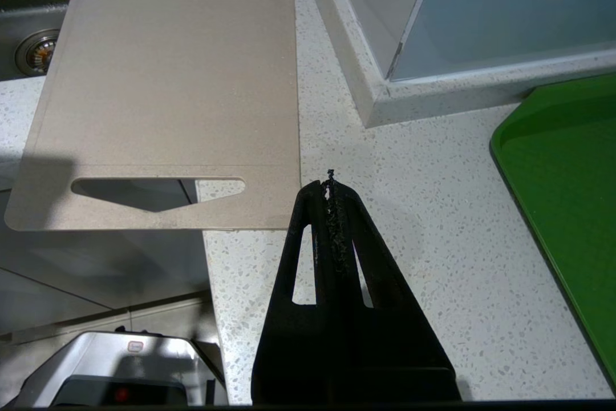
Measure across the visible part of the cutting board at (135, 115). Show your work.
Real size ~ 25.0 cm
Endpoints: (35, 115), (298, 115)
Apparent size = 298 - 35 = 263 px
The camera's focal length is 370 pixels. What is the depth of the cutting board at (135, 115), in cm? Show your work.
Distance from the camera = focal length * real size / apparent size = 370 * 25.0 / 263 = 35.2 cm
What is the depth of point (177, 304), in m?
1.116
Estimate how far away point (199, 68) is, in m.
0.372
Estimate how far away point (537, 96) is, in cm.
35.0
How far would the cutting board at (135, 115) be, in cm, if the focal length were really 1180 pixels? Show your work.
Distance from the camera = focal length * real size / apparent size = 1180 * 25.0 / 263 = 112.2 cm
